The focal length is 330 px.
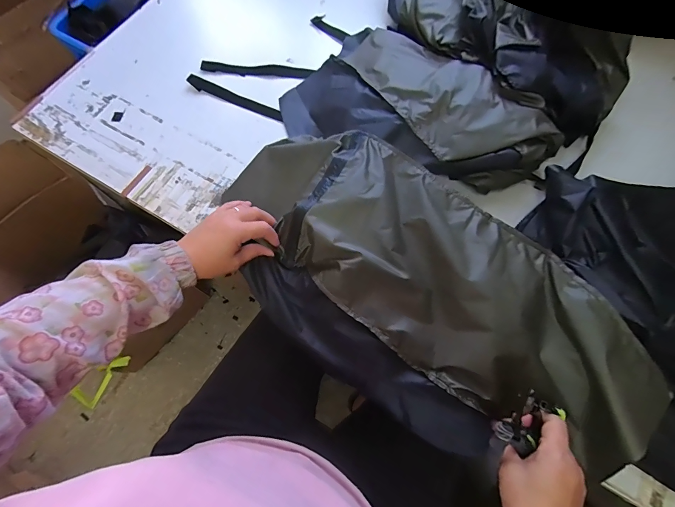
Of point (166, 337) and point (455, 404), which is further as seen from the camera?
point (166, 337)

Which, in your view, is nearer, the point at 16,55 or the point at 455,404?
the point at 455,404

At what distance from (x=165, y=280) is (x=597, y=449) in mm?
504

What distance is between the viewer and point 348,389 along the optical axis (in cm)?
55.1

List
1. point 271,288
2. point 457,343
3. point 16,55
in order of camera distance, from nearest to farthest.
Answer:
point 457,343 < point 271,288 < point 16,55

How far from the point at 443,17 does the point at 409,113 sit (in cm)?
17.8

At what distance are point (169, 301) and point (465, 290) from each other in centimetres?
34.2

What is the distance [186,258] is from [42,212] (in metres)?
0.98

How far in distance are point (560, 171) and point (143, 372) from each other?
4.214 feet

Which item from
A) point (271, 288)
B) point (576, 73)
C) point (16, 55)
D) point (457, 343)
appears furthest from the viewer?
point (16, 55)

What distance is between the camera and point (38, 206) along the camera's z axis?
989 millimetres

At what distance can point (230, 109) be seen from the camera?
580 millimetres

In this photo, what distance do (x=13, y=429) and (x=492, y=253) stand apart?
19.30 inches

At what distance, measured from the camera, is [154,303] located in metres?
0.37

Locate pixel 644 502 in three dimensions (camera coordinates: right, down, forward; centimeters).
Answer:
(34.6, 28.1, 37.3)

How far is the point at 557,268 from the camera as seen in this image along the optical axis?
1.335 ft

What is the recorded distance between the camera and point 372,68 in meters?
0.54

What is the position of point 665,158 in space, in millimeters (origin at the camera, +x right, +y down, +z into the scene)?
(515, -149, 530)

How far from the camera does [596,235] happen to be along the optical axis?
0.42 meters

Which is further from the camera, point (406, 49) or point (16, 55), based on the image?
point (16, 55)

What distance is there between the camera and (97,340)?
318 millimetres

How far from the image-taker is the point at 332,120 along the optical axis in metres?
0.53

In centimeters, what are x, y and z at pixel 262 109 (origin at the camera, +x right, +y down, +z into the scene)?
(-13.3, -25.2, 58.0)
